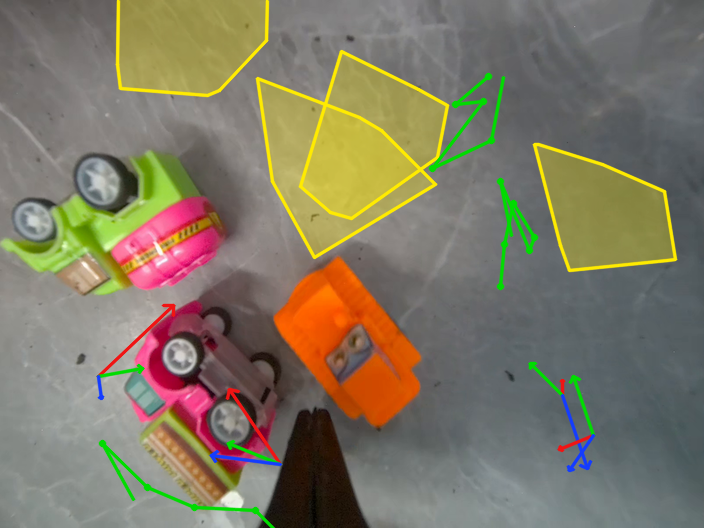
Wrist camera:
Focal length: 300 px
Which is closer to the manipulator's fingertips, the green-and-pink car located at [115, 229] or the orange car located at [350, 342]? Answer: orange car
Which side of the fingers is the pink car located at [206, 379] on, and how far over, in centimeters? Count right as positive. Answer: -2.8
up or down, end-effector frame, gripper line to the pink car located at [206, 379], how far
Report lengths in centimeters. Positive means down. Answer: -2.2
